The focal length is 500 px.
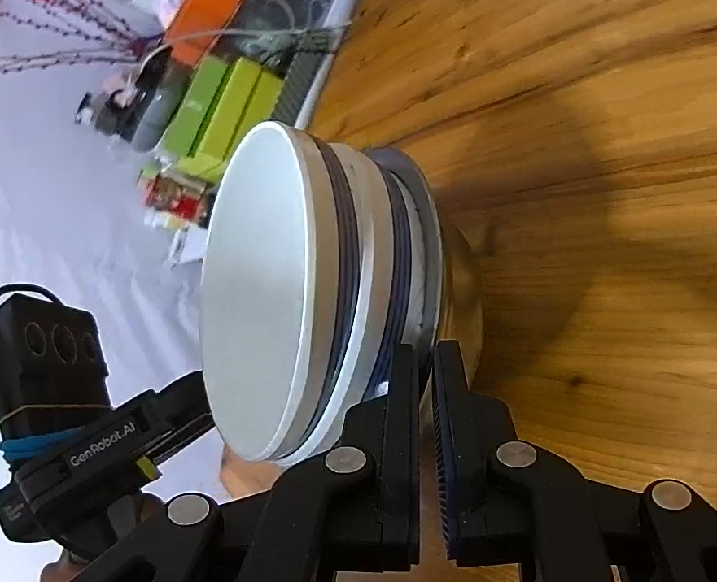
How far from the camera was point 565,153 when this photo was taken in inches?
8.89

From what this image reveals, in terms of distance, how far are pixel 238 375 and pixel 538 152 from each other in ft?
0.602

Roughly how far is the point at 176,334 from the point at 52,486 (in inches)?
45.43

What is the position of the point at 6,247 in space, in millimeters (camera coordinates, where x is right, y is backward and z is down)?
(-908, -1048, -77)

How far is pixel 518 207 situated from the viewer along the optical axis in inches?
9.72

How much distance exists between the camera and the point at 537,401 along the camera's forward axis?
20.4cm

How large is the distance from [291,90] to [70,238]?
0.824m

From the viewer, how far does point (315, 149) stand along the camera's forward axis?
0.442 ft

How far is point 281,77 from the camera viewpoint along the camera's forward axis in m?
0.676

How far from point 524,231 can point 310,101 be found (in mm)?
496

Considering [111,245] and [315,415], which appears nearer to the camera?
[315,415]

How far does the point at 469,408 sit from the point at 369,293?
0.042 m

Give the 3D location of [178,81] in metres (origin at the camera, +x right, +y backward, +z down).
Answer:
(-0.276, -0.667, -0.303)

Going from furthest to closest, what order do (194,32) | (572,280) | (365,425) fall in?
(194,32) → (572,280) → (365,425)

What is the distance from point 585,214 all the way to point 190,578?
0.682 feet

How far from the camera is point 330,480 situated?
7.8 cm

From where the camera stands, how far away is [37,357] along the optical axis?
21.2 cm

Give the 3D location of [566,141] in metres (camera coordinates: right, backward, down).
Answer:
(0.104, -0.228, -0.074)

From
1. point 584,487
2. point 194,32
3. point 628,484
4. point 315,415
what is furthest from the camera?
point 194,32

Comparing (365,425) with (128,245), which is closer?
(365,425)

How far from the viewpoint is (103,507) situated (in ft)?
0.664

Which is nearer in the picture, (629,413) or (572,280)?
(629,413)

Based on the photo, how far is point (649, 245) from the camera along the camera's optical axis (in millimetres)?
175
